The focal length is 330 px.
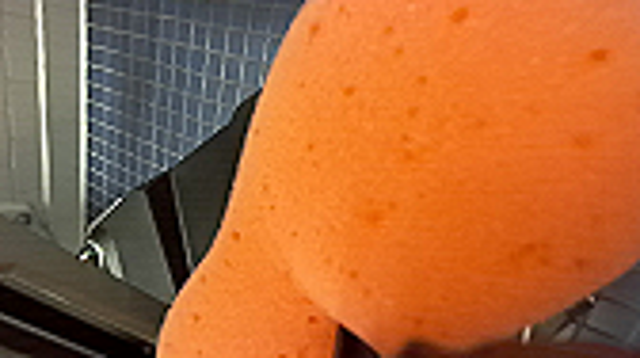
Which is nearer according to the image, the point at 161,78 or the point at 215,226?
the point at 215,226

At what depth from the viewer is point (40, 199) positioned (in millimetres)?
994

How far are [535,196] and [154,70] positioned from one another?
3.021 feet

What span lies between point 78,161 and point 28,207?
0.597 ft

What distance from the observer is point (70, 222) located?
1.073 metres

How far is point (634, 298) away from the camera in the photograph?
0.461 meters

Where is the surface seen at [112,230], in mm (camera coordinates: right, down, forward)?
(-325, 79, 542)

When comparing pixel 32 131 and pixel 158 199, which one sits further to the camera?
pixel 32 131

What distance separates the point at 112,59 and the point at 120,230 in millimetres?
598

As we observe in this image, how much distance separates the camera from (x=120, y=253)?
1.754 feet

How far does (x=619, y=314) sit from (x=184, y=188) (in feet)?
2.153

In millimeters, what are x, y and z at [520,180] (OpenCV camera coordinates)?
(38, 0, 61)

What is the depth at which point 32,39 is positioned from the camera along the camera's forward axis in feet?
2.821

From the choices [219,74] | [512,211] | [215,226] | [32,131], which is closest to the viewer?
[512,211]

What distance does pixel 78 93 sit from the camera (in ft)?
3.204

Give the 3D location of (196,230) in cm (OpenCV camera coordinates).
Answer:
(-16.6, 7.0, 48.2)

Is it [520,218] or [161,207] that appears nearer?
[520,218]

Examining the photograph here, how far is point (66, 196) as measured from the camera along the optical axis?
1.041 meters

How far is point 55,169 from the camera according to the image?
99.0 cm

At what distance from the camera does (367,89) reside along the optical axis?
0.223ft

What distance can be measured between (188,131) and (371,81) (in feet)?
2.647

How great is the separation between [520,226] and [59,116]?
1.191m

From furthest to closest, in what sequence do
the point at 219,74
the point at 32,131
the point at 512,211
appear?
1. the point at 32,131
2. the point at 219,74
3. the point at 512,211
